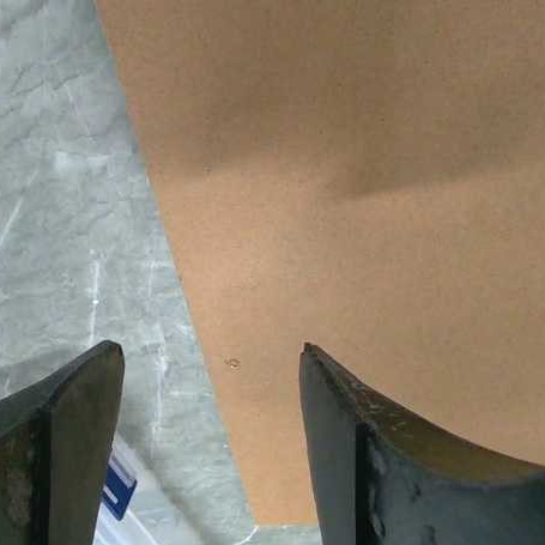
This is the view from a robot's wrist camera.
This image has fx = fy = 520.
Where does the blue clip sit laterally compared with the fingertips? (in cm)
Roughly 4.6cm left.
